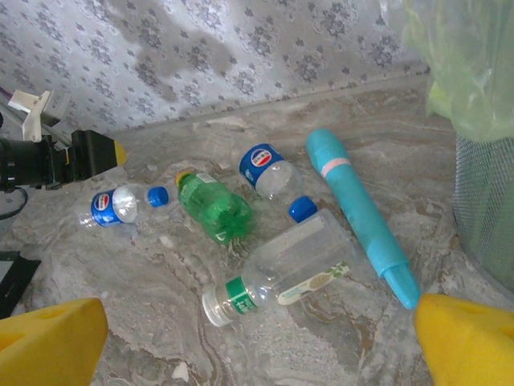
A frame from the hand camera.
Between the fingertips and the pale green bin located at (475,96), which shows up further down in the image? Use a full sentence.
In the image, the fingertips appear further down.

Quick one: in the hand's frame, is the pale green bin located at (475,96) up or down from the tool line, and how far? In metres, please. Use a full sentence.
In the gripper frame, the vertical correction needed to align with the pale green bin is 0.06 meters up.

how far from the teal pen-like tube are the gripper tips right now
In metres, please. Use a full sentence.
Distance from the claw tips to the teal pen-like tube is estimated at 0.26 meters.

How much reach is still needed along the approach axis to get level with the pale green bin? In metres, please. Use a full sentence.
In the gripper's forward direction, the gap from the tips to the pale green bin measures 0.05 meters.

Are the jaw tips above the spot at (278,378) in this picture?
Yes.

